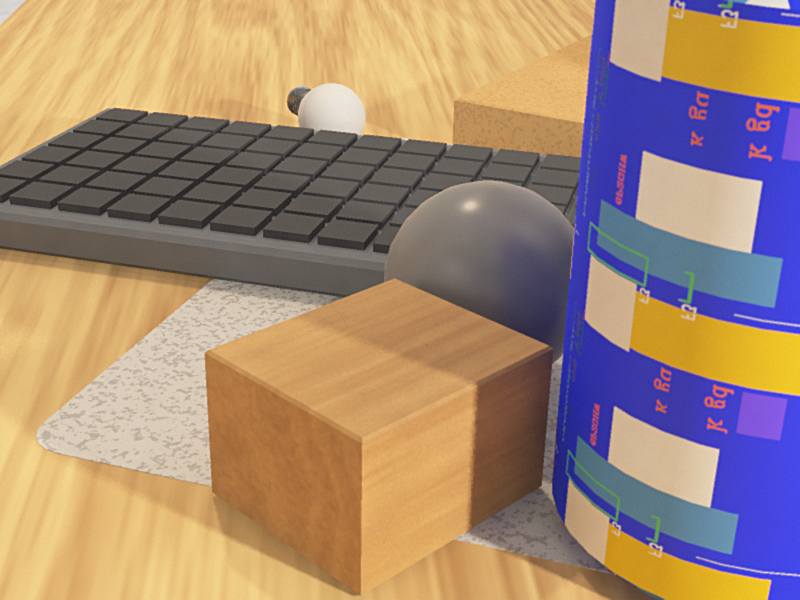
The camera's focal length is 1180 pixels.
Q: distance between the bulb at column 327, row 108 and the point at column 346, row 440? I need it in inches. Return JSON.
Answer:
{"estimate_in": 11.3}
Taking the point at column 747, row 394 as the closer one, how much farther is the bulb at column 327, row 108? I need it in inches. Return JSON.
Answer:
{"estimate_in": 11.2}
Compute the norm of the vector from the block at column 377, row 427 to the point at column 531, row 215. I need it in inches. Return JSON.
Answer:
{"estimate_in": 3.6}
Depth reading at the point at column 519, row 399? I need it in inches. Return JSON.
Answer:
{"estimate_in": 10.5}
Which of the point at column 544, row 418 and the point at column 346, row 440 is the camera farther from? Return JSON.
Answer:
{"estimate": "point at column 544, row 418"}
